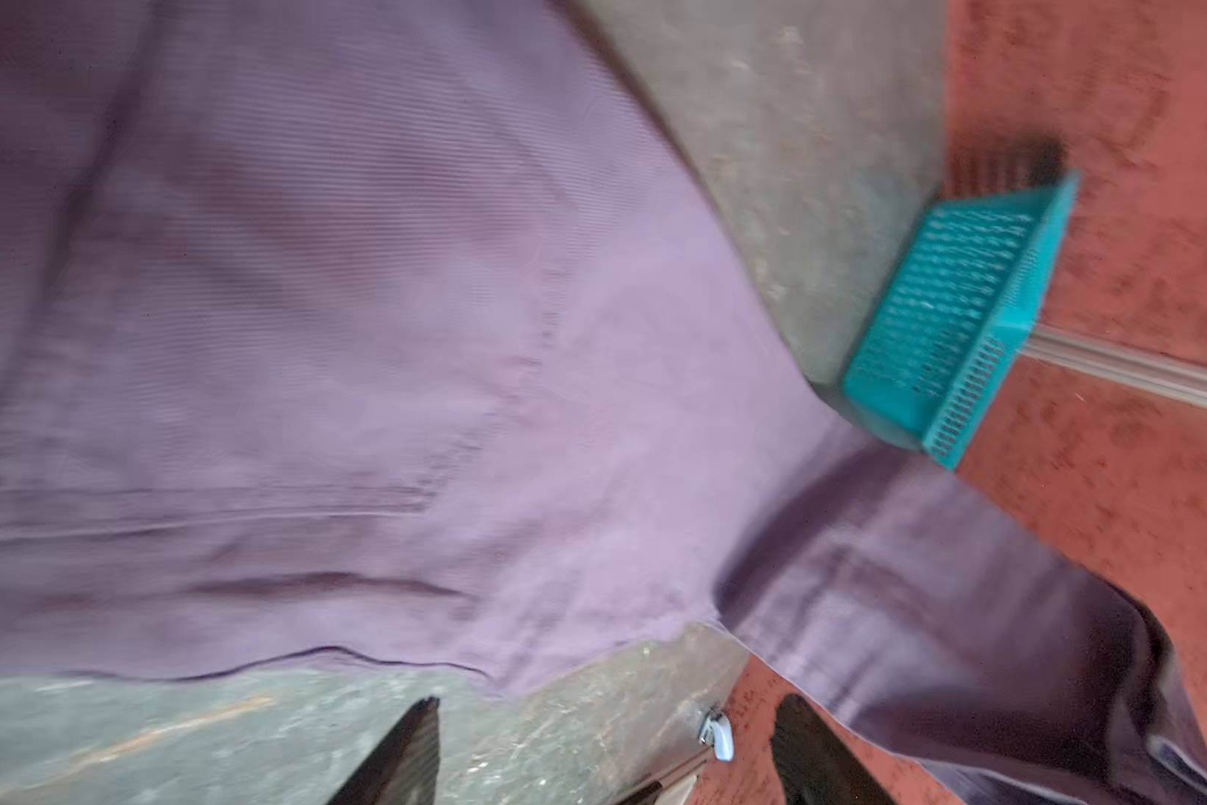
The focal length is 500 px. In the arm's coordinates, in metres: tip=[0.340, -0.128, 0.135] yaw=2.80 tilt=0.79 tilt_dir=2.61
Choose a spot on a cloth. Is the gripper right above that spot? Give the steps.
Cloth: pixel (363, 346)
Going straight down, the gripper lands at: (350, 458)
Offset right in the picture ≈ 0.013 m
Offset up in the picture ≈ 0.031 m
Picture right, in the arm's axes = (cos(yaw), sin(yaw)) = (cos(2.80), sin(2.80)) = (-0.942, 0.335)
Picture up, in the arm's axes = (-sin(yaw), cos(yaw)) = (-0.335, -0.942)
Move = offset right × picture right + offset up × picture up = 0.013 × (-0.942, 0.335) + 0.031 × (-0.335, -0.942) = (-0.023, -0.025) m
New position = tip + move = (0.340, -0.128) + (-0.023, -0.025) = (0.317, -0.153) m
Distance to move = √((-0.023)² + (-0.025)²) = 0.034 m
Lined up (within 0.02 m)? 0.034 ≥ 0.02, so no
